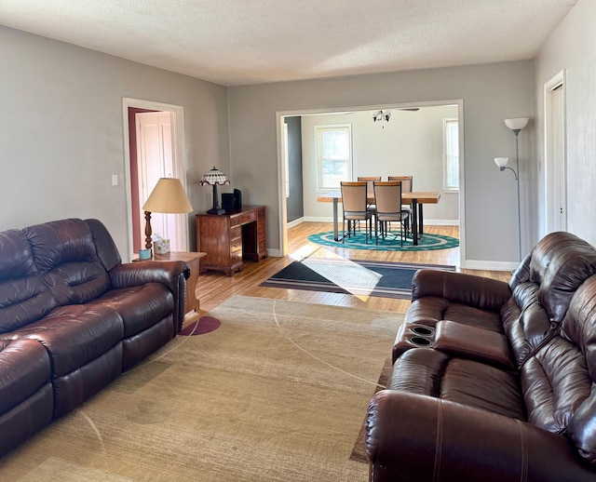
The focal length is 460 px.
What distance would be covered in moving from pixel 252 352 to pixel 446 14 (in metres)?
3.06

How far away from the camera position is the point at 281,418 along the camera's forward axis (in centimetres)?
259

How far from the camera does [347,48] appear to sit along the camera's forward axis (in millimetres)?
4738

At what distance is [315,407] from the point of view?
8.89 feet

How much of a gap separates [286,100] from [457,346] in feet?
16.9

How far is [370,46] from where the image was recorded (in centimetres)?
468

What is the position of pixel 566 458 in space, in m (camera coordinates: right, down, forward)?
(0.78, 0.63, 1.36)

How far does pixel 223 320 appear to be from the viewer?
14.0ft

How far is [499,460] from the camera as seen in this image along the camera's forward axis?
138 centimetres

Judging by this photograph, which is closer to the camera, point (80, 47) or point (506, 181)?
point (80, 47)

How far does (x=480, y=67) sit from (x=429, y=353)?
4715 millimetres

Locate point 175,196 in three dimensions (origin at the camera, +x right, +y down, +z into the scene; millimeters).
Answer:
(-1110, -401, 4211)

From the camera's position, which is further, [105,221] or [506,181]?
[506,181]

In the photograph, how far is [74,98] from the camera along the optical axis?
428 cm

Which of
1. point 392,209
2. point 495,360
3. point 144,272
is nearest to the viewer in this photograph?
point 495,360

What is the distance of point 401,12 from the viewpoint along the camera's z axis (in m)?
3.62

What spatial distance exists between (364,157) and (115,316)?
321 inches

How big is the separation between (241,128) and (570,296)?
5.62m

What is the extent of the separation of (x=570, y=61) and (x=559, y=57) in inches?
18.6

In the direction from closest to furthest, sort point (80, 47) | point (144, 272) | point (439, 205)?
point (144, 272)
point (80, 47)
point (439, 205)

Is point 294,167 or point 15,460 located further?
point 294,167

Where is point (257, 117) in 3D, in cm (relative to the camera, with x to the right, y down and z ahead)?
(-60, -182, 686)

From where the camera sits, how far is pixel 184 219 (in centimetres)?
600
